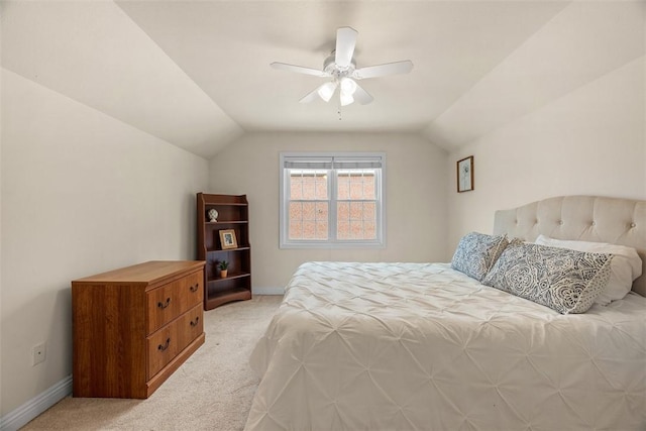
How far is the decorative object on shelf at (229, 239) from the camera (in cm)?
411.7
